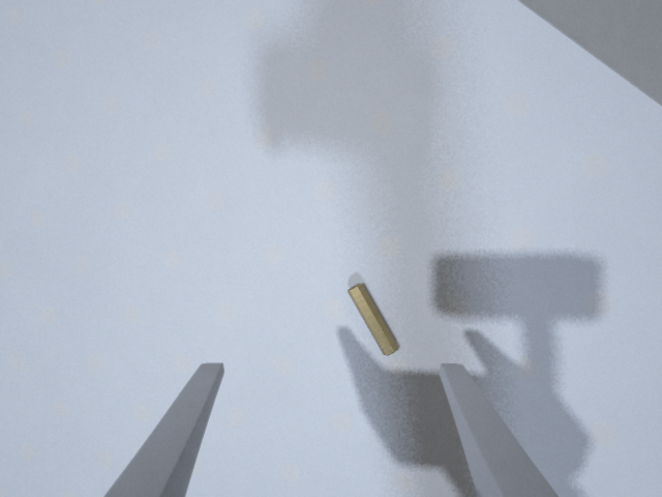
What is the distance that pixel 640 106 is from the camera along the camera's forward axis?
0.531 feet

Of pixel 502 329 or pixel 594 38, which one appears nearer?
pixel 502 329

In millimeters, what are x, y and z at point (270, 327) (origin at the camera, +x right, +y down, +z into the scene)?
(-37, 49, 207)

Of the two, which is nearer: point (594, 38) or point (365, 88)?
point (365, 88)

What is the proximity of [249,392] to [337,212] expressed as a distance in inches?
4.97

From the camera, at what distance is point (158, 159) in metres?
0.215

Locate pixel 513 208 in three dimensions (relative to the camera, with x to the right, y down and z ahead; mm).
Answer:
(96, -21, 176)

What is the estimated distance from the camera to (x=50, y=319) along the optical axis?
24.0 centimetres

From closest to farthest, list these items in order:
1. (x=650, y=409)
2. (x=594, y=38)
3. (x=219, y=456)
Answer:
(x=650, y=409) < (x=219, y=456) < (x=594, y=38)

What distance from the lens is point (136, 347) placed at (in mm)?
227

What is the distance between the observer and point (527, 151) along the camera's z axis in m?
0.173

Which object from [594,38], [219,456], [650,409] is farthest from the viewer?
[594,38]

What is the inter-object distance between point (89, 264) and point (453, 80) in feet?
0.842

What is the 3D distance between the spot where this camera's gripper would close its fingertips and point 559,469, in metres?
0.166

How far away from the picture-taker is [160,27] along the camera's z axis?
0.684ft

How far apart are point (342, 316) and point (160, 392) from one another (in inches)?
5.39

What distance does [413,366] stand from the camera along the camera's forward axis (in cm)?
19.1

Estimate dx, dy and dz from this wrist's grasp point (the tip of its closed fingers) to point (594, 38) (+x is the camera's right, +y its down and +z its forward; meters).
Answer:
(0.737, -0.623, 0.838)

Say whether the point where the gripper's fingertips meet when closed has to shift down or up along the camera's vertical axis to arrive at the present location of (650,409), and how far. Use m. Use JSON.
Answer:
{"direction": "down", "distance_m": 0.045}

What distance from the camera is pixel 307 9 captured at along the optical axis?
19.0 centimetres

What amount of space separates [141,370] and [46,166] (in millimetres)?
155

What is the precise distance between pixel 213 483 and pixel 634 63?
1331 millimetres

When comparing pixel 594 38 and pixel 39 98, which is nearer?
pixel 39 98

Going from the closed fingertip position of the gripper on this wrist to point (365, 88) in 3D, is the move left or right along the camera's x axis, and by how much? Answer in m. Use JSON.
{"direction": "right", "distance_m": 0.019}

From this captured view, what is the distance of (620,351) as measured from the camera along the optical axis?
0.170 meters

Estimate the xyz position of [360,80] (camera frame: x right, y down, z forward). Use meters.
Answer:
(0.016, -0.094, 0.187)

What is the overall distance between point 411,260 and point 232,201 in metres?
0.113
